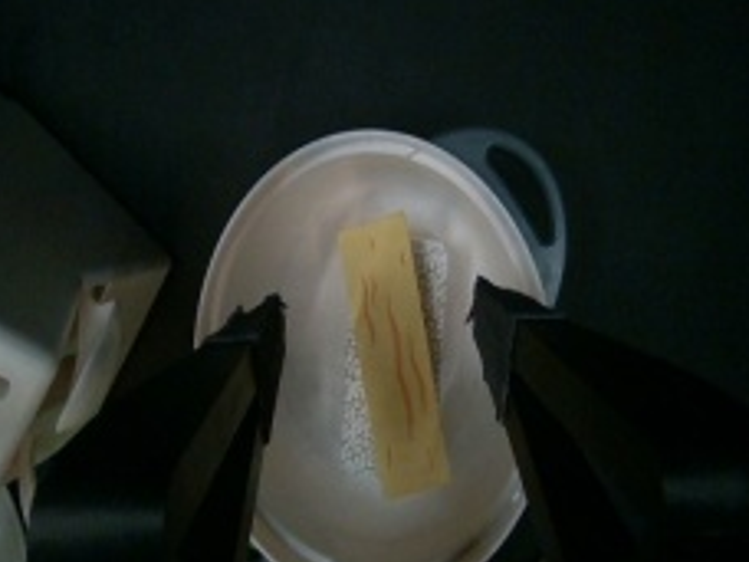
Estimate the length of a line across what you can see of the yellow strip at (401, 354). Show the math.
True size ≈ 2.7 cm
Edge pixels: (359, 362), (430, 350)
Size in pixels = √((430 - 359)² + (362 - 350)²) = 72 px
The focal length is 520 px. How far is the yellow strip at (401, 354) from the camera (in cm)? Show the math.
Distance = focal length × true size / size in pixels = 520 × 2.7 / 72 = 19.5 cm
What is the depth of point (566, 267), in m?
0.213
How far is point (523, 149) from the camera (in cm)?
21.3
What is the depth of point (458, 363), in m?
0.210
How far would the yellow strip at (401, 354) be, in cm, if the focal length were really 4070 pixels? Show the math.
Distance = focal length × true size / size in pixels = 4070 × 2.7 / 72 = 152.6 cm
